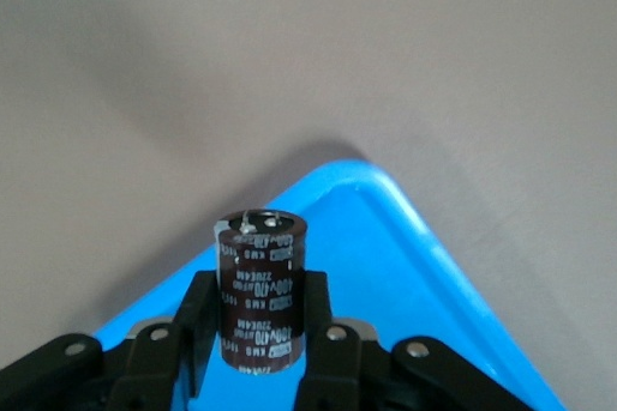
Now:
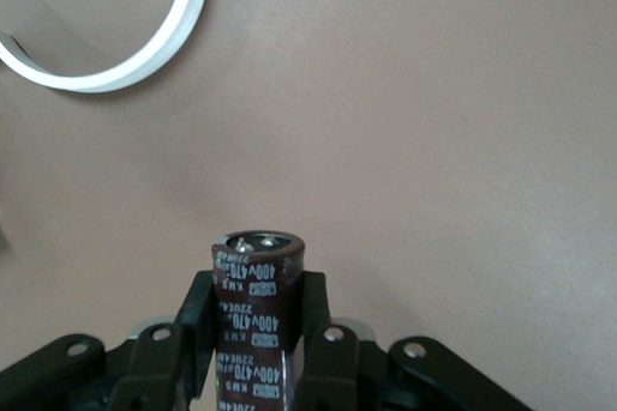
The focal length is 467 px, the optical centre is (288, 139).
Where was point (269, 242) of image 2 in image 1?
moved
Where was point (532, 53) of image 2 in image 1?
out of view
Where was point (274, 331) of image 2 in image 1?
moved
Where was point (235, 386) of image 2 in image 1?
moved
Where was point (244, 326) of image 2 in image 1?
moved
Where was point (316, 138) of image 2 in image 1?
out of view
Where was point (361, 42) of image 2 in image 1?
out of view
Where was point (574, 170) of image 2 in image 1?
out of view
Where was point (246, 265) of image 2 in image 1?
moved
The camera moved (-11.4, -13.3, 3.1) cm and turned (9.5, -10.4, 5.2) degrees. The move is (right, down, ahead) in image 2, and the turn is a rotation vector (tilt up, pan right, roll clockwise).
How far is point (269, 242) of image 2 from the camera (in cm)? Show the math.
Match in image 1: it moved, so can't triangulate
Estimated depth ≈ 14.9 cm
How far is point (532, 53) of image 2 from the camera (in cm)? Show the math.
Match in image 1: out of view, so can't triangulate
Estimated depth ≈ 26.7 cm
